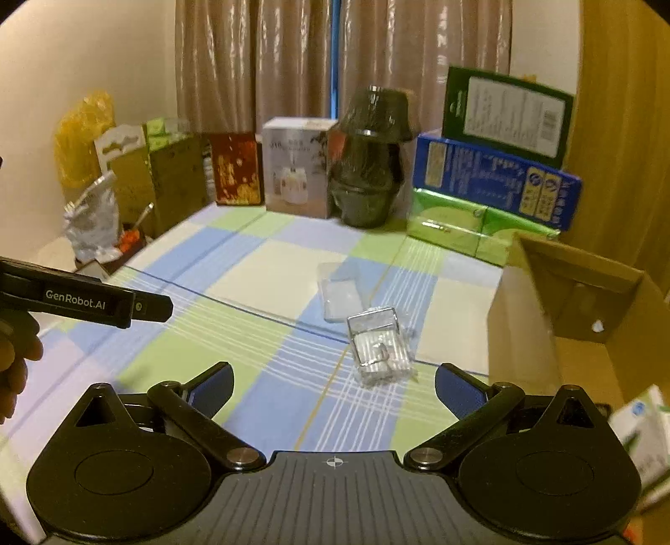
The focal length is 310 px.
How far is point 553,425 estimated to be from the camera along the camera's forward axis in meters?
0.058

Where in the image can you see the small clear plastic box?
(379, 350)

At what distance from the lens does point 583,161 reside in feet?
1.565

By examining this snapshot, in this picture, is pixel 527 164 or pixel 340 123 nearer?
pixel 527 164

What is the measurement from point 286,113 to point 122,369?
151.4 cm

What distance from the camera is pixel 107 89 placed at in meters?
1.132

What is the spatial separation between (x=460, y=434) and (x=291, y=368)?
0.270m

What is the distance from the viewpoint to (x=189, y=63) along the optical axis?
138.4cm

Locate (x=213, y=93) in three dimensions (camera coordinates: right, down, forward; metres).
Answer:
(-0.704, -1.145, 1.472)

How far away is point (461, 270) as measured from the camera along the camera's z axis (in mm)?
474

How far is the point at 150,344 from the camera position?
32.9 centimetres

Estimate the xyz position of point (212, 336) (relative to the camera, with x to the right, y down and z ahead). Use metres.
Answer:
(-0.144, 0.055, 0.348)

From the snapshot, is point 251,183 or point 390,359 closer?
point 390,359

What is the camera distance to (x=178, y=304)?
0.391m

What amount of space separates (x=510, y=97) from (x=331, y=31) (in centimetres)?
122.3

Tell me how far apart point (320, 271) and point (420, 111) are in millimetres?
1222

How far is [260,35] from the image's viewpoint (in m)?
1.170

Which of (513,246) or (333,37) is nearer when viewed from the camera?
(513,246)
